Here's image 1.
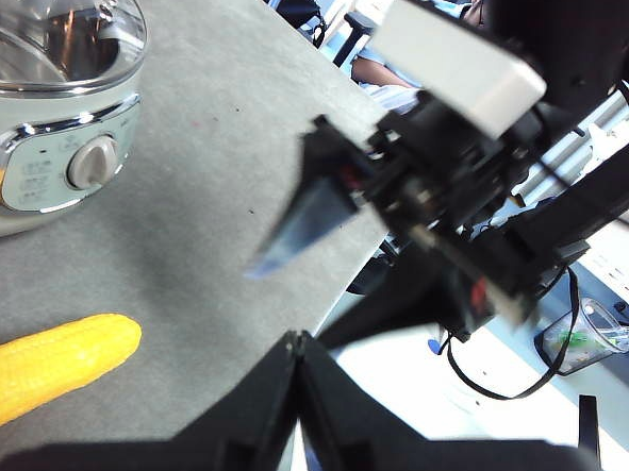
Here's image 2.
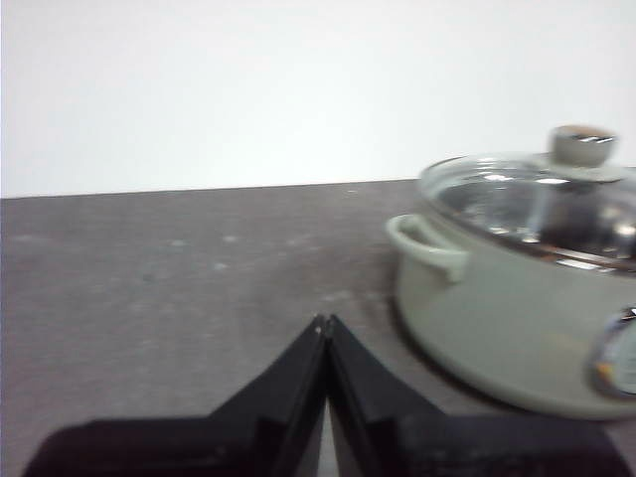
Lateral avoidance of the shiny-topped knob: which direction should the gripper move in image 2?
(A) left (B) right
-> A
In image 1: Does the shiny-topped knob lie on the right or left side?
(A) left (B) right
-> A
